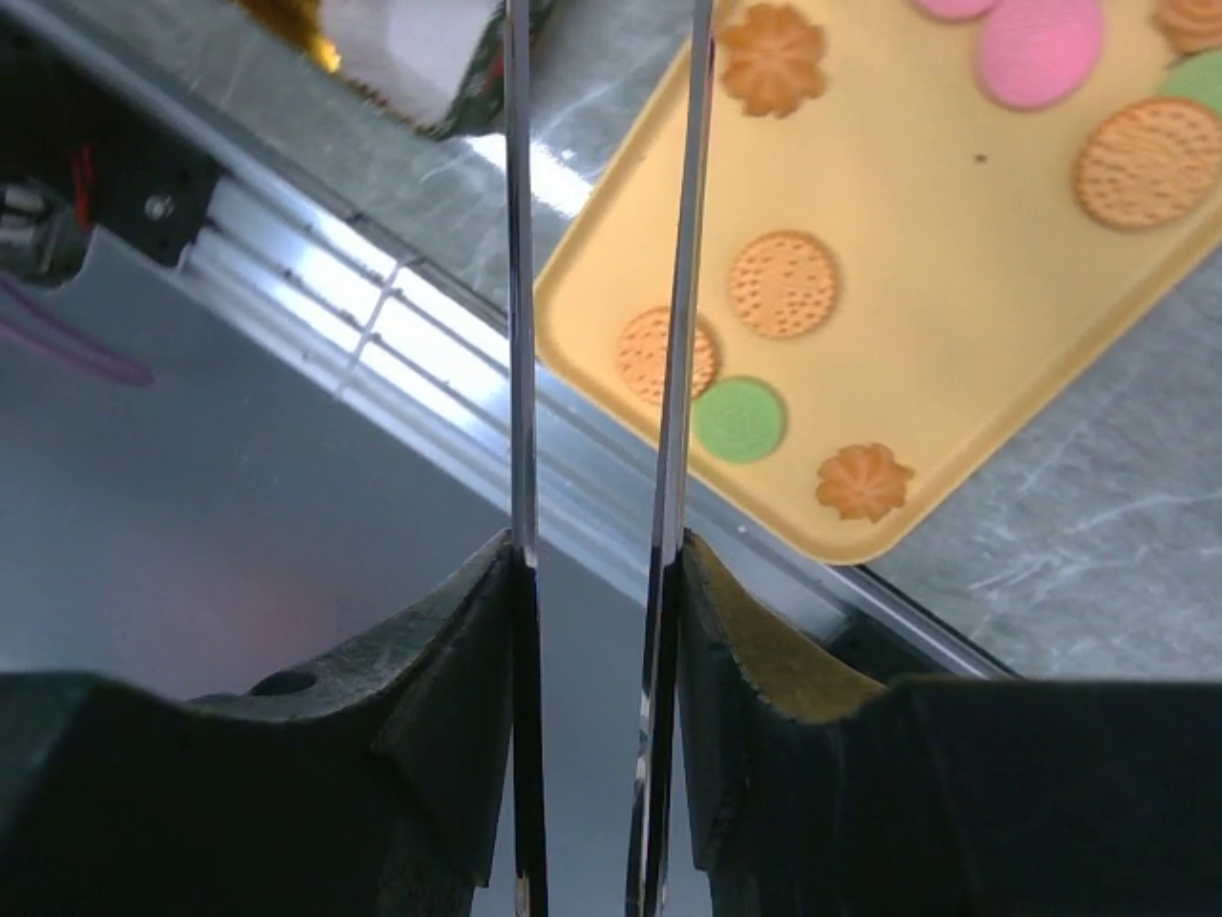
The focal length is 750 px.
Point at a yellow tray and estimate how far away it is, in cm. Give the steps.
Location: (986, 291)
Endpoints: (701, 281), (1175, 281)
Size in the image = 1175 - 701 = 474 px
Actual size: about 19.8 cm
Depth = focal length * actual size / size in the image = 750 * 19.8 / 474 = 31.3 cm
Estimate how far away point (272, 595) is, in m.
0.490
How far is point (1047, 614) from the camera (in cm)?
39.2
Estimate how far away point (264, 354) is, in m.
0.420
